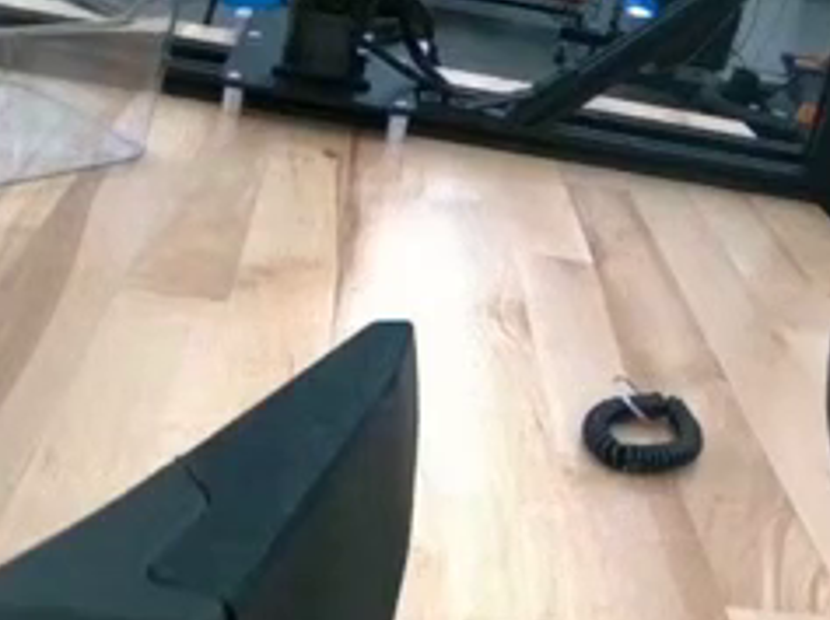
Input: Does a 70 millimeters opening suffice to grasp the black spring keychain @ [639, 457] across its width?
[1] Yes [2] No
Output: [1]
Input: depth of the black spring keychain @ [639, 457]
[1] 636 millimeters [2] 447 millimeters
Output: [2]
